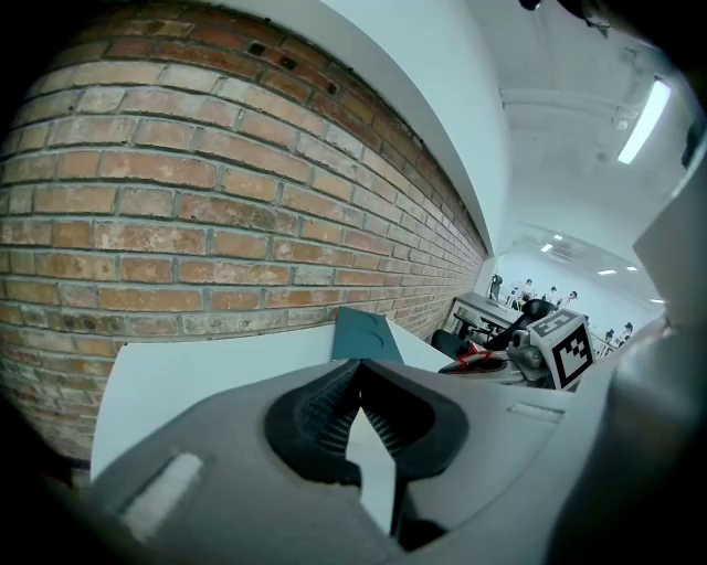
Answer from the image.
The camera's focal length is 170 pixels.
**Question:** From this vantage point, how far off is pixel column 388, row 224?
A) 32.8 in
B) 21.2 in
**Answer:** B) 21.2 in

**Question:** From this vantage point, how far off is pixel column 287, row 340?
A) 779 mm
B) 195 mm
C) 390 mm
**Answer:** C) 390 mm

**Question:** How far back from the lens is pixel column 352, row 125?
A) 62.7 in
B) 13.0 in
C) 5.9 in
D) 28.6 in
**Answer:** B) 13.0 in

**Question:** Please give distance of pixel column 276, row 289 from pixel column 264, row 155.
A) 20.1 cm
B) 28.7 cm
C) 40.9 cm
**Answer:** B) 28.7 cm

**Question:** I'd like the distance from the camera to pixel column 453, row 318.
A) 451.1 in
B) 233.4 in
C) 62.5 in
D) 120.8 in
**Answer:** C) 62.5 in

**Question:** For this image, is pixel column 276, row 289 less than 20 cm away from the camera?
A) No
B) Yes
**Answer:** A) No

